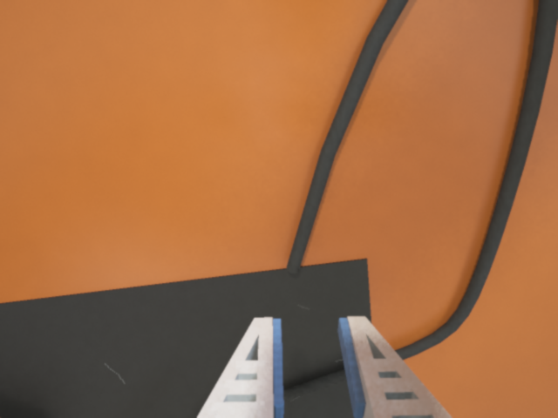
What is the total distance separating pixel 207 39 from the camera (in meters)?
0.130

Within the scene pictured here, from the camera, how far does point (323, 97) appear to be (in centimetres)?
13.9

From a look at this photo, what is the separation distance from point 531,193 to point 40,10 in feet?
0.595

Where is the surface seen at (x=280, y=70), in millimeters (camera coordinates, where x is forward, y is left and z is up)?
(134, 0, 46)

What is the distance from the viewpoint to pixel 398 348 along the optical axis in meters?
0.197

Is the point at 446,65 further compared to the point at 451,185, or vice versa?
the point at 451,185

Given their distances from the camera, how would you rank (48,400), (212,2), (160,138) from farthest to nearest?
(48,400) > (160,138) > (212,2)

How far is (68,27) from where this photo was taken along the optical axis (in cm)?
12.8

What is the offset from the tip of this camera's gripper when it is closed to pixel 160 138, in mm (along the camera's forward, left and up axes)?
(36, 51, 56)

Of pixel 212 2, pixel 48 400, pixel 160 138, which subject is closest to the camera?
pixel 212 2

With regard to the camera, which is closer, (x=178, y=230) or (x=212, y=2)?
(x=212, y=2)

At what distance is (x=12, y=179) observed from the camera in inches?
6.11

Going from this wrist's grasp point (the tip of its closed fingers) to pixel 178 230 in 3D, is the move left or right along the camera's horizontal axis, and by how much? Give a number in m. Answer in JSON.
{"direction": "left", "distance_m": 0.049}

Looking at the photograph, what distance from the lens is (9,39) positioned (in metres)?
0.130

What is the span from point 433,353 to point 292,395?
7.4cm

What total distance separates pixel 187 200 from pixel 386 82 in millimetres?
85

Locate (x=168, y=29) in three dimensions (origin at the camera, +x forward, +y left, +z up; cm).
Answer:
(12.8, 3.5, 5.6)

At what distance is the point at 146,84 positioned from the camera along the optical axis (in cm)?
13.7

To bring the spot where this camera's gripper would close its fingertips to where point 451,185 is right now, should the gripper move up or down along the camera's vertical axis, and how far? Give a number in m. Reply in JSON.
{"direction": "up", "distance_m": 0.040}

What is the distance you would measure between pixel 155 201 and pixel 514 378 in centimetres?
19.9

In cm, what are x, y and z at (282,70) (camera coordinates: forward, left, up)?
(13.4, -0.1, 4.6)

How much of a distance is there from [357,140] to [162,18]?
0.076 m

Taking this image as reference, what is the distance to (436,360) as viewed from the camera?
204mm

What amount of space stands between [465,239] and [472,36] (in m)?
0.079

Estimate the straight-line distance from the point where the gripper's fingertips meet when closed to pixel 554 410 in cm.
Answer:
19.9

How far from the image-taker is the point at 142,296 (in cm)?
18.3

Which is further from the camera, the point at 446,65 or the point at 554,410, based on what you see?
the point at 554,410
